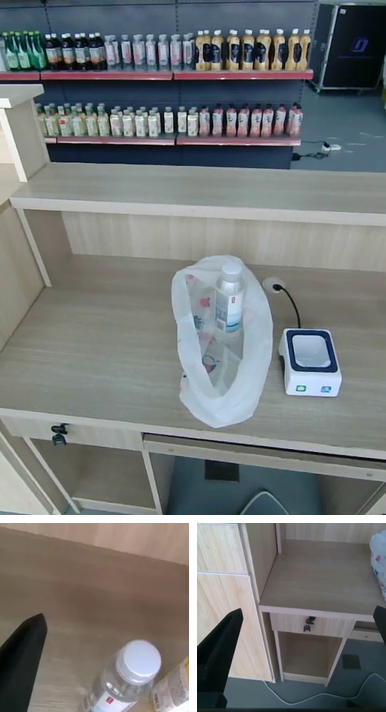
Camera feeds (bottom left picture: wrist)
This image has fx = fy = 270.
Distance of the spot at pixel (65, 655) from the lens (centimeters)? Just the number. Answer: 44.1
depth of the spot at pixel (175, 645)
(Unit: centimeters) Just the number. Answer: 50.1
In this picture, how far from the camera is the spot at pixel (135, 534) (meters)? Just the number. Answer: 0.551
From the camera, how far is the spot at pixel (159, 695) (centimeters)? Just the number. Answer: 39.4
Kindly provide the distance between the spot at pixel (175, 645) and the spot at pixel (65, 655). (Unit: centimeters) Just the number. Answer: 21.1
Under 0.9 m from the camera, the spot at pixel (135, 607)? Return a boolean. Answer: true
